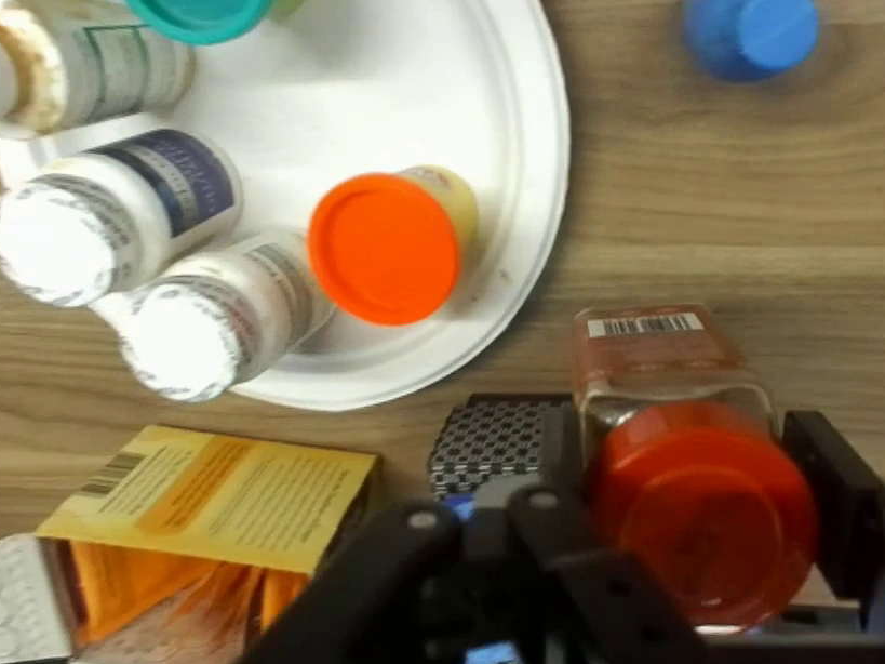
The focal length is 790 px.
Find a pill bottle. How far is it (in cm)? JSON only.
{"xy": [25, 66], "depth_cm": 22.5}
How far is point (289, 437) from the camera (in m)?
0.36
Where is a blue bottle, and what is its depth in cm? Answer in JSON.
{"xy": [750, 23], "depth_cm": 16.7}
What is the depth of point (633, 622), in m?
0.09
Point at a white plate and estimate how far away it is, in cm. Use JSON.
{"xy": [404, 77], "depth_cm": 28.8}
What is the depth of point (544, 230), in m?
0.29
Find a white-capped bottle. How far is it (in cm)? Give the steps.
Location: (237, 304)
Opposite edges: (193, 255), (254, 378)
Span in the image = sqrt((254 - 193)^2 + (378 - 255)^2) = 137 px
Actual span: about 4.5 cm
Depth = focal length * actual span / span in the image = 790 * 4.5 / 137 = 25.9 cm
